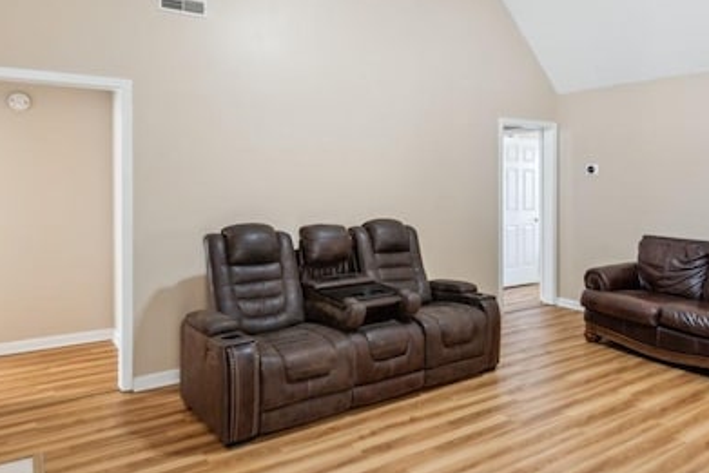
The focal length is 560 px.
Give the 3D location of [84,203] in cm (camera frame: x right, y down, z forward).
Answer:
(-240, -31, 519)

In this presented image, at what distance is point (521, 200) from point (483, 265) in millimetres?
1955

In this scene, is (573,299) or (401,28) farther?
(573,299)

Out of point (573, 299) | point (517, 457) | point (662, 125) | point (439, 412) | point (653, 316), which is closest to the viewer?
point (517, 457)

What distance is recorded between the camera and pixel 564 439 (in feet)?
10.5

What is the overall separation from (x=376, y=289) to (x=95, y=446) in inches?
73.7

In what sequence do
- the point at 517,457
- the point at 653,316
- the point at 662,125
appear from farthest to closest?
the point at 662,125 → the point at 653,316 → the point at 517,457

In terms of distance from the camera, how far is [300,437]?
3.36 m

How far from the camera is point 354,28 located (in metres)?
4.68

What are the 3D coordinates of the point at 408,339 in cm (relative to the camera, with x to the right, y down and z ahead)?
(37, 67, 380)

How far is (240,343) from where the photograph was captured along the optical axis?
3231 millimetres

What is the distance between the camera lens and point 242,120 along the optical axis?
4.25 metres

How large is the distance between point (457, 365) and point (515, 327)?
169cm

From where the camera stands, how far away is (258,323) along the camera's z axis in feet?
12.7

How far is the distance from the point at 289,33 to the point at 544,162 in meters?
3.42

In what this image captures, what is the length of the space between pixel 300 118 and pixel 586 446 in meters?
3.03

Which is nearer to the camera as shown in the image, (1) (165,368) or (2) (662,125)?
(1) (165,368)

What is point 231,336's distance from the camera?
3371 millimetres

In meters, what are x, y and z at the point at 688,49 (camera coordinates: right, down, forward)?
(3.03, -1.69, 4.72)

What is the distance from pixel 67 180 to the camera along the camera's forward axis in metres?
5.09

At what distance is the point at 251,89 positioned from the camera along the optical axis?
14.0ft

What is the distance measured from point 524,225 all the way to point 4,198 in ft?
18.8

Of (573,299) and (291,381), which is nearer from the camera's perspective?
(291,381)
